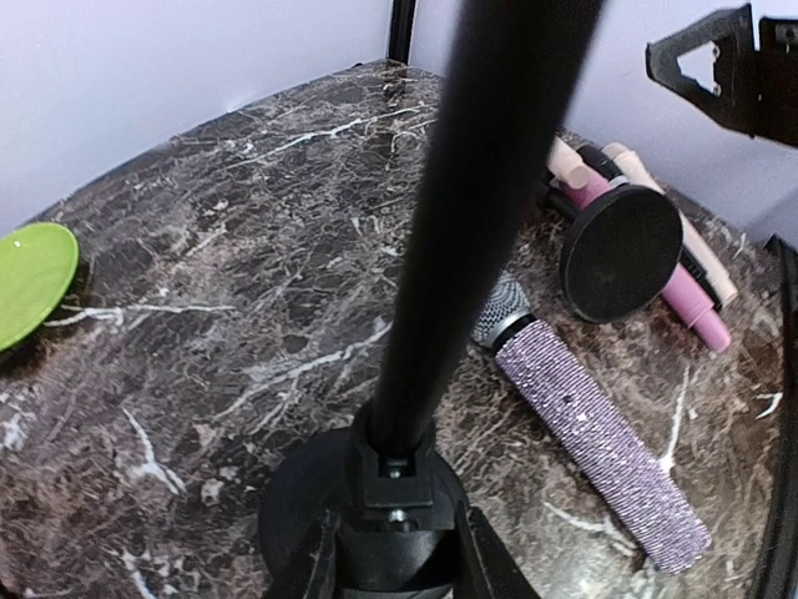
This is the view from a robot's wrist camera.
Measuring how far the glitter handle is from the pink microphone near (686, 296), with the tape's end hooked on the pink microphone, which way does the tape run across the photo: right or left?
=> left
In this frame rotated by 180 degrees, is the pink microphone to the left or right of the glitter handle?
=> left
